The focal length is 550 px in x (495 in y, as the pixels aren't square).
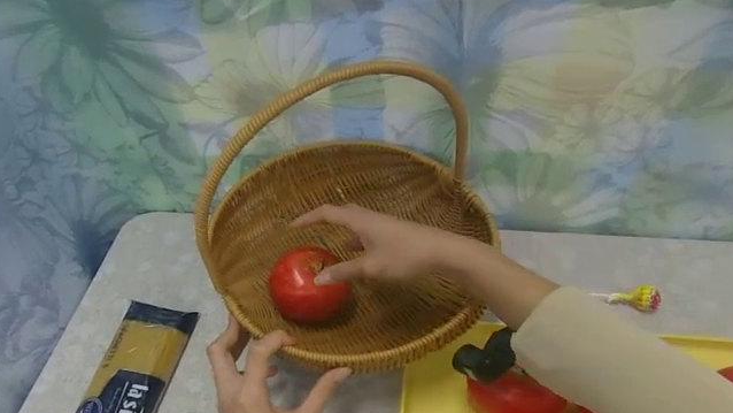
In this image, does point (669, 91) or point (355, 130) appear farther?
point (355, 130)

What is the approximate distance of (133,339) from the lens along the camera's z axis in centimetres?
53.3

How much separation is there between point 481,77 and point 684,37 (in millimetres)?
148

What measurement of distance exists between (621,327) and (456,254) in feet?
0.39

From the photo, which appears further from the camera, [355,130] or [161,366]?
[355,130]

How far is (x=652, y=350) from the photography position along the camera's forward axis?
331mm

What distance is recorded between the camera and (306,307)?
1.726 feet

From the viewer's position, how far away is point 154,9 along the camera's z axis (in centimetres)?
47.2

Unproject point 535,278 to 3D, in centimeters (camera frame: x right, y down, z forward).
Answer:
(11.7, 5.7, 39.6)

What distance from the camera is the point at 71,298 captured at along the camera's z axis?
1.926ft

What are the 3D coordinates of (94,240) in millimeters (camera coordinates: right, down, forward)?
(-359, 47, 697)

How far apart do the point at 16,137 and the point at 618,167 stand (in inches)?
23.81

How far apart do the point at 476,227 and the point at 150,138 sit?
0.37 meters

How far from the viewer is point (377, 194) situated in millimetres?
625

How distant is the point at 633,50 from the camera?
0.49 m

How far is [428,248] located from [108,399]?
0.34m

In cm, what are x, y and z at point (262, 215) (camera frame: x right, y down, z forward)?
(-11.3, 1.1, 60.0)

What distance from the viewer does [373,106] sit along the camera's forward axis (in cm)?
57.5

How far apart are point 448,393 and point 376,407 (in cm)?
7.0

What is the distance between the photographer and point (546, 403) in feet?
1.47
